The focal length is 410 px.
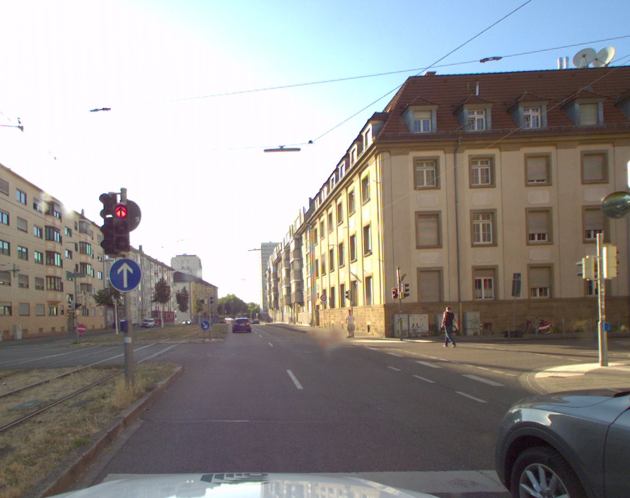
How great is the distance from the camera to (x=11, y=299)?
33243mm

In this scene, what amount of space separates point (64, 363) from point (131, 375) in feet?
17.0

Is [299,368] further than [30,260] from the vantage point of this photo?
No

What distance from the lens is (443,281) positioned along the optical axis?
27064 millimetres

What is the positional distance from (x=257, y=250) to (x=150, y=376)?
34.3m

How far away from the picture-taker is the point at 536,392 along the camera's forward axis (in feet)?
10.7

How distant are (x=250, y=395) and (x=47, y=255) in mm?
44064

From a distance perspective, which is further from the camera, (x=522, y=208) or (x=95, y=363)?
(x=522, y=208)

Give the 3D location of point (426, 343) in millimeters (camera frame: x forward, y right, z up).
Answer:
(21131, 5211, -4635)

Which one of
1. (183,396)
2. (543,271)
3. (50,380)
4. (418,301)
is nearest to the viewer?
(183,396)

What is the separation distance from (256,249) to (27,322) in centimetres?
2419

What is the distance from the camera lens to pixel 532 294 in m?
27.9

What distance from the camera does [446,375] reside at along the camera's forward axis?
10466mm

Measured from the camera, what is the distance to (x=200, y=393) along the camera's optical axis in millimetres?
7548

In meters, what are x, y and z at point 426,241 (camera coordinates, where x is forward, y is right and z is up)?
(27.47, 6.47, 0.26)

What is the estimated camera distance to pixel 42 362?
41.8 feet

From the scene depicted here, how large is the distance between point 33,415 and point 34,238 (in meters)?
41.9

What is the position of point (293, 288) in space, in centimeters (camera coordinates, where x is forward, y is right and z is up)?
(5599, -314, -525)

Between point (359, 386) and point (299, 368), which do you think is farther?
point (299, 368)

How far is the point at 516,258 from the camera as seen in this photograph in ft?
91.7

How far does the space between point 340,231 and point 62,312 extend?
33.8m

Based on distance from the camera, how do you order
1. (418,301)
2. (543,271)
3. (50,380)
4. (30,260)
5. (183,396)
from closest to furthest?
(183,396), (50,380), (418,301), (543,271), (30,260)

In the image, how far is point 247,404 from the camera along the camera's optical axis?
670 cm
